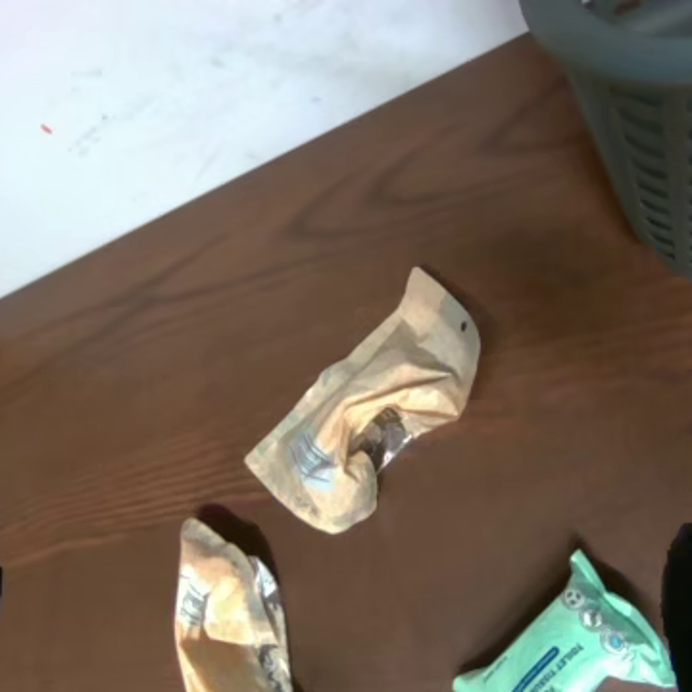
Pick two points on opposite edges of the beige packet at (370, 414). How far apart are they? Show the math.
Actual span: about 20.3 cm
Opposite edges: (289, 506), (463, 312)
Span in pixels = sqrt((463 - 289)^2 + (506 - 312)^2) = 261 px
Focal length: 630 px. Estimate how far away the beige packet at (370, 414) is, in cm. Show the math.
Distance = focal length * actual span / span in pixels = 630 * 20.3 / 261 = 49.0 cm
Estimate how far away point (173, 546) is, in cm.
56.7
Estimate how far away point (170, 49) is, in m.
0.539
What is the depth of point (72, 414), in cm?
68.9
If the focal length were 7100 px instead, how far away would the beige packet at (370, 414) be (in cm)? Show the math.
Distance = focal length * actual span / span in pixels = 7100 * 20.3 / 261 = 552.2 cm
